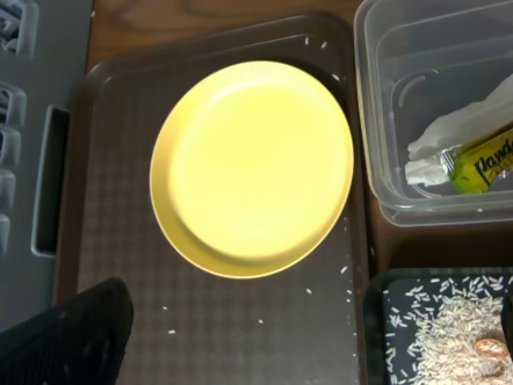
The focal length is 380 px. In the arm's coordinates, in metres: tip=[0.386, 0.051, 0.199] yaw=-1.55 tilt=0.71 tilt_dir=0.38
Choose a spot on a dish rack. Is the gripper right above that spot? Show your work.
Dish rack: at (17, 19)
Spot straight below the gripper: (389, 279)
Offset right in the picture ≈ -0.341 m
Offset up in the picture ≈ 0.238 m
Picture right, in the arm's axes = (cos(yaw), sin(yaw)) = (cos(-1.55), sin(-1.55)) = (0.021, -1.000)
Picture up, in the arm's axes = (-sin(yaw), cos(yaw)) = (1.000, 0.021)
Move = offset right × picture right + offset up × picture up = -0.341 × (0.021, -1.000) + 0.238 × (1.000, 0.021) = (0.231, 0.346) m
New position = tip + move = (0.386, 0.051) + (0.231, 0.346) = (0.617, 0.397) m
Distance to move = √(0.231² + 0.346²) = 0.416 m
Lined up (within 0.02 m)? 0.416 ≥ 0.02, so no
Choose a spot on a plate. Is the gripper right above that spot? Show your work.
Plate: at (252, 160)
Spot straight below the gripper: (389, 279)
Offset right in the picture ≈ -0.116 m
Offset up in the picture ≈ 0.098 m
Picture right, in the arm's axes = (cos(yaw), sin(yaw)) = (cos(-1.55), sin(-1.55)) = (0.021, -1.000)
Picture up, in the arm's axes = (-sin(yaw), cos(yaw)) = (1.000, 0.021)
Move = offset right × picture right + offset up × picture up = -0.116 × (0.021, -1.000) + 0.098 × (1.000, 0.021) = (0.096, 0.118) m
New position = tip + move = (0.386, 0.051) + (0.096, 0.118) = (0.482, 0.169) m
Distance to move = √(0.096² + 0.118²) = 0.152 m
Lined up (within 0.02 m)? 0.152 ≥ 0.02, so no
